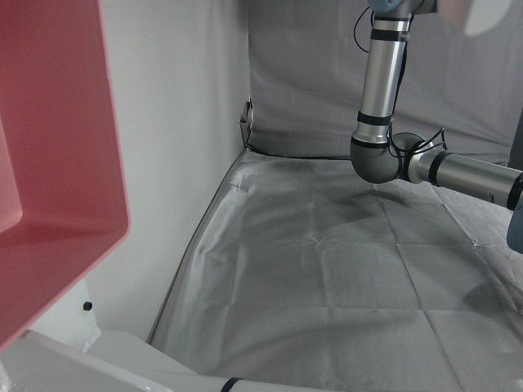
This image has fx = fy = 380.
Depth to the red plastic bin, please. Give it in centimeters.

34.4 cm

